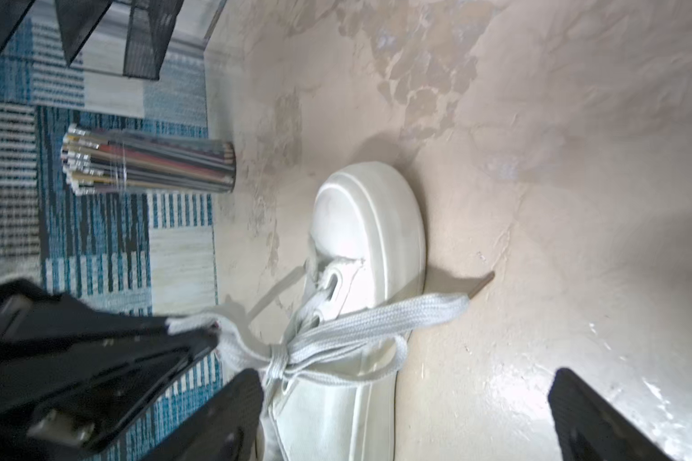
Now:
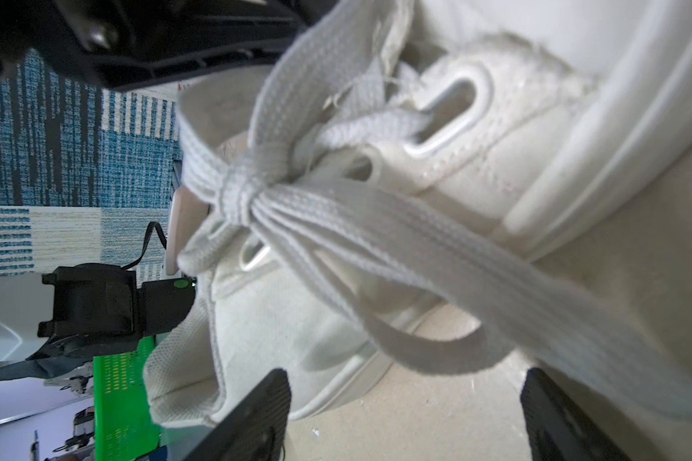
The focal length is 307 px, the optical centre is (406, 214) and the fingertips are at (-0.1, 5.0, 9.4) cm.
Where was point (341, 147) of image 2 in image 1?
[305, 316]
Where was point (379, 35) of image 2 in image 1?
[307, 267]
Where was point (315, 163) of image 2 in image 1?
[299, 328]
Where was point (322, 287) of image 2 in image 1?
[322, 379]
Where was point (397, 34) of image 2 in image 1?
[313, 265]
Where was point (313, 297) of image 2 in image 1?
[319, 386]
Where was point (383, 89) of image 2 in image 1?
[314, 286]
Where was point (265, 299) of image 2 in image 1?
[297, 401]
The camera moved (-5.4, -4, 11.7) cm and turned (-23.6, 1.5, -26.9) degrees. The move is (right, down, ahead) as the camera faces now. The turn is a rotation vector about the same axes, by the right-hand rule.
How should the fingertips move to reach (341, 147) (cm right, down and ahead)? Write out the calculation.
Same point in image 1: (305, 316)
Lens distortion: small, but non-square pixels can throw off triangulation
Depth ≈ 7.9 cm
Right of the camera = (x - centre x) · depth / focal length = (341 - 406) · 7.9 / 307 = -1.7 cm
Down from the camera = (y - centre y) · depth / focal length = (147 - 214) · 7.9 / 307 = -1.7 cm
From the fingertips = (right, down, depth) - fingertips = (-1.7, -1.7, 7.9) - (-0.1, 5.0, 9.4) = (-1.6, -6.7, -1.5) cm
Is that point where the fingertips would close? no
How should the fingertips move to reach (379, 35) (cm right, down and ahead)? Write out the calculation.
Same point in image 1: (307, 267)
Lens distortion: small
Corrected for the turn = (307, 267) rotated by (23.6, -1.5, 26.9) degrees = (310, 87)
Shift in x = 310 - 379 = -69 px
Pixels from centre = 310 - 406 = -96 px
Depth = (focal length · move right - pixels from centre · move ahead) / shift = (307 · (-5.4) - (-96) · 11.7) / (-69) = (-1657.8 - (-1123.2)) / (-69) = -534.6 / (-69) = 7.7 cm
Right of the camera ≈ -0.7 cm
Down from the camera ≈ -4.2 cm
From the fingertips = (right, down, depth) - fingertips = (-0.7, -4.2, 7.7) - (-0.1, 5.0, 9.4) = (-0.6, -9.2, -1.7) cm
Is that point where the fingertips would close? no
